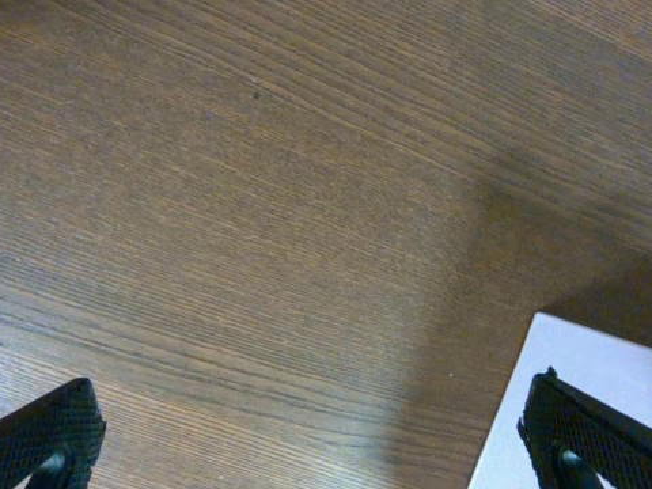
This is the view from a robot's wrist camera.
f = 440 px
Depth of the spot at pixel (582,99) from the viewer?
The spot at pixel (582,99) appears at a camera distance of 0.259 meters.
Depth of the spot at pixel (462,360) from the viewer?
The spot at pixel (462,360) appears at a camera distance of 0.257 meters.
Depth of the spot at pixel (160,44) from the viewer?
The spot at pixel (160,44) appears at a camera distance of 0.229 meters.
Depth of the spot at pixel (42,302) from the viewer?
The spot at pixel (42,302) appears at a camera distance of 0.226 meters.
Depth of the spot at pixel (462,230) from the viewer?
The spot at pixel (462,230) appears at a camera distance of 0.253 meters.
Depth of the spot at pixel (219,30) from the viewer?
The spot at pixel (219,30) appears at a camera distance of 0.232 meters.
